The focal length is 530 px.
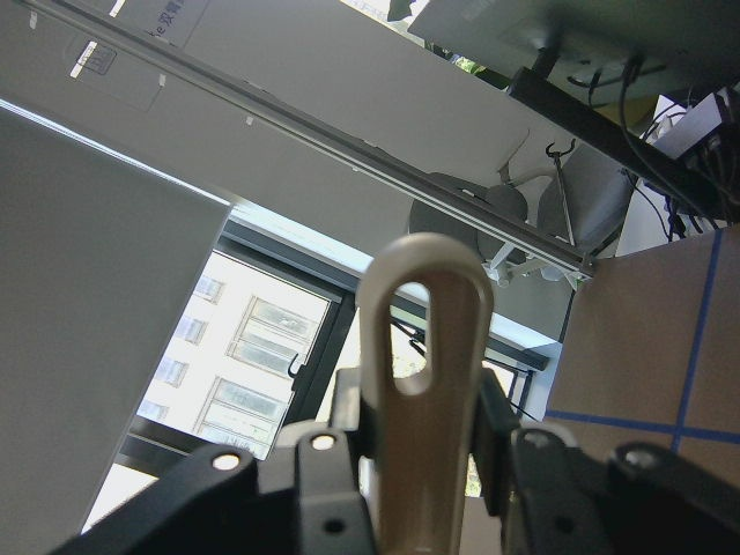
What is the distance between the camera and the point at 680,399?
0.592 m

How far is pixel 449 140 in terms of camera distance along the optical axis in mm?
2112

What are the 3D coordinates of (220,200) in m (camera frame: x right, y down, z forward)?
(-0.519, -0.253, 1.792)

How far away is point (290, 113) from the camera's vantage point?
750mm

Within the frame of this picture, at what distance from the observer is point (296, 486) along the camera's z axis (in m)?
0.097

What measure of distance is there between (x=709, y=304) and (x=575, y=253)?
0.268 metres

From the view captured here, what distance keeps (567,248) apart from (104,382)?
1.277 m

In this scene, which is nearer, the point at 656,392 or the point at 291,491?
the point at 291,491

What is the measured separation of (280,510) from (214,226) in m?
1.677

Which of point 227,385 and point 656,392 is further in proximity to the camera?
point 227,385

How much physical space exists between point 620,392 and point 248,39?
5.731ft

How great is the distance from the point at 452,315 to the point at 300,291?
2396 mm

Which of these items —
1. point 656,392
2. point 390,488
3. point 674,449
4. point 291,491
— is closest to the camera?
point 291,491

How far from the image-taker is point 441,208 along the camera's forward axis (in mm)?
824

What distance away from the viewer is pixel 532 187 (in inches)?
87.53

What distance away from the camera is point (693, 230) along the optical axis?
798mm

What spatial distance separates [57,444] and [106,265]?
0.500 meters

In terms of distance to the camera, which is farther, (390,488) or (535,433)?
(390,488)

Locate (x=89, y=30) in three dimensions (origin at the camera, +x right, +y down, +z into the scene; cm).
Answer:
(-38.8, -33.4, 72.4)

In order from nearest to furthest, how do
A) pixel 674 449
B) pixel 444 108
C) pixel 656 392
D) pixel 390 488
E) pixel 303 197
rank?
pixel 390 488 < pixel 674 449 < pixel 656 392 < pixel 303 197 < pixel 444 108

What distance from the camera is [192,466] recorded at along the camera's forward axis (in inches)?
3.88

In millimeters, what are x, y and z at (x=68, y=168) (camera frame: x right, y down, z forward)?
(-899, -317, 1567)

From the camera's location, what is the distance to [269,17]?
192.9 centimetres
